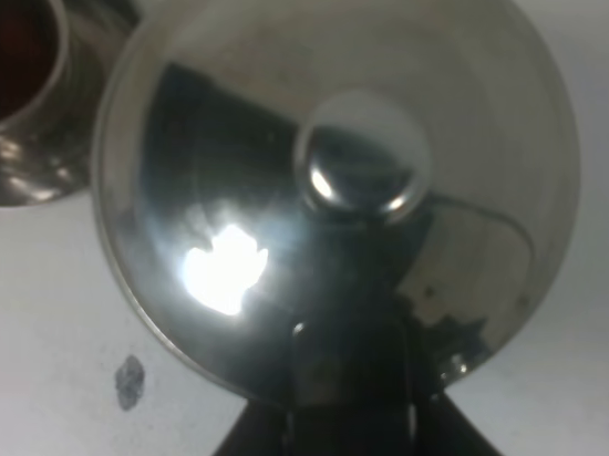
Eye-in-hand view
(1) I'd like the distance from the camera to the surface at 96,306.
Solution: About 226 millimeters
(2) Can you tell how far the surface at 195,399 is from the camera?
Solution: About 222 millimeters
(3) How much is the distance from the surface at 19,206 to the surface at 57,324?
Solution: About 41 millimeters
(4) I want to know how far the surface at 86,2 is from the camera.
Solution: About 228 millimeters
(5) I'd like the distance from the camera to the surface at 19,206.
Solution: About 225 millimeters
